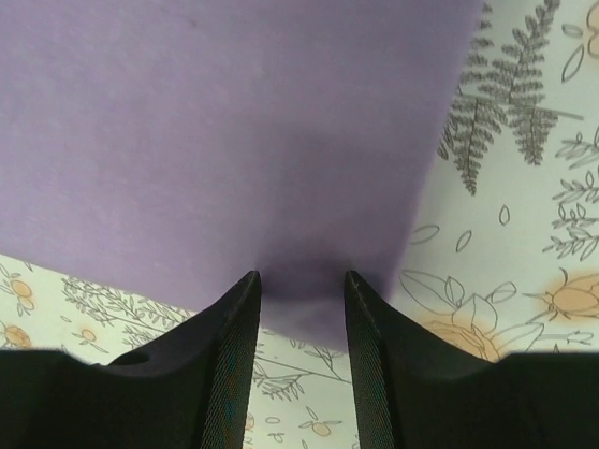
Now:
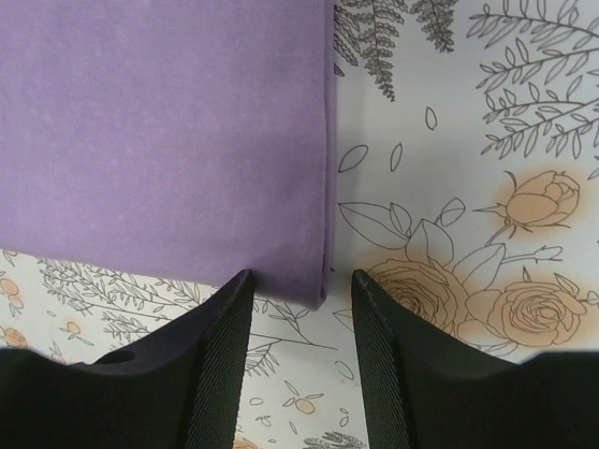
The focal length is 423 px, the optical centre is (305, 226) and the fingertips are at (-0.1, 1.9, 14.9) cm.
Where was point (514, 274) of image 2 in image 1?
[546, 349]
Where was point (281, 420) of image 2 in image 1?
[294, 438]
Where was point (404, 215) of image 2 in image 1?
[458, 288]
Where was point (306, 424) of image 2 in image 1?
[318, 444]
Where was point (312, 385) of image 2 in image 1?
[333, 413]
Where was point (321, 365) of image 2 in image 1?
[346, 398]
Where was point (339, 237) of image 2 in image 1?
[393, 296]
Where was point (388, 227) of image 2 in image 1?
[440, 295]
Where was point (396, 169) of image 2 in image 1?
[461, 250]
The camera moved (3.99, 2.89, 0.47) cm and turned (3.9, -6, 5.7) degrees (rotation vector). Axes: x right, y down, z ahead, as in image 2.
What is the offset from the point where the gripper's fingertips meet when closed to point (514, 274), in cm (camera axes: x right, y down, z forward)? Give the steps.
In image 1: (546, 349)
Lens distortion: small
Corrected for the turn = (546, 349) rotated by (-3.9, 6, -5.7) degrees = (629, 362)
Disparity in x = 629 - 514 = 115 px
Pixels from centre = 629 - 305 = 324 px
Depth = (focal length * move right - pixels from centre * move ahead) / disparity = (423 * 3.99 - 324 * 0.47) / 115 = (1687.77 - 152.28) / 115 = 1535.49 / 115 = 13.4 cm
Right of the camera = (x - centre x) * depth / focal length = (514 - 305) * 13.4 / 423 = 6.6 cm
Down from the camera = (y - centre y) * depth / focal length = (274 - 226) * 13.4 / 423 = 1.5 cm
From the fingertips = (right, down, depth) - fingertips = (6.6, 1.5, 13.4) - (-0.1, 1.9, 14.9) = (6.7, -0.4, -1.5) cm
Between the fingers? no
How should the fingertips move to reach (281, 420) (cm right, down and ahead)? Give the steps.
In image 1: (294, 438)
Lens distortion: small
Corrected for the turn = (294, 438) rotated by (-3.9, 6, -5.7) degrees = (362, 474)
Disparity in x = 362 - 281 = 81 px
Pixels from centre = 362 - 305 = 57 px
Depth = (focal length * move right - pixels from centre * move ahead) / disparity = (423 * 3.99 - 57 * 0.47) / 81 = (1687.77 - 26.79) / 81 = 1660.98 / 81 = 20.5 cm
Right of the camera = (x - centre x) * depth / focal length = (281 - 305) * 20.5 / 423 = -1.2 cm
Down from the camera = (y - centre y) * depth / focal length = (420 - 226) * 20.5 / 423 = 9.4 cm
From the fingertips = (right, down, depth) - fingertips = (-1.2, 9.4, 20.5) - (-0.1, 1.9, 14.9) = (-1.1, 7.5, 5.6) cm
Between the fingers? no
